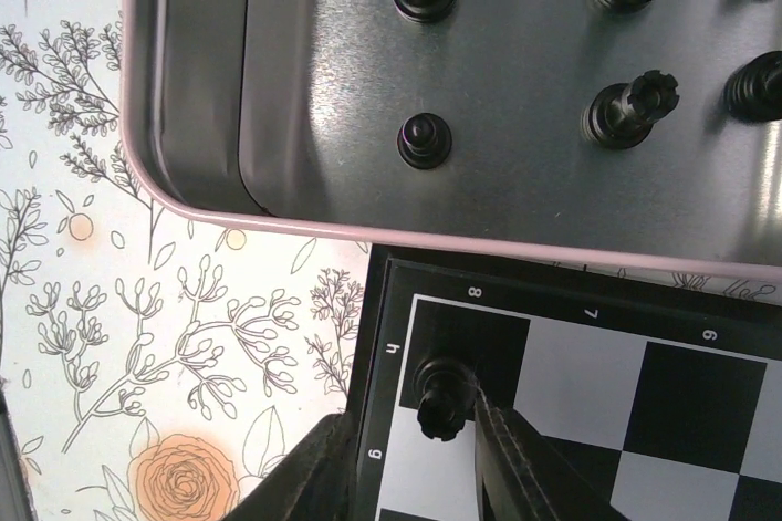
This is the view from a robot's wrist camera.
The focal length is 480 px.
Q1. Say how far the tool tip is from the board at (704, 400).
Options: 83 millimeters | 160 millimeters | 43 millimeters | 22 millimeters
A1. 83 millimeters

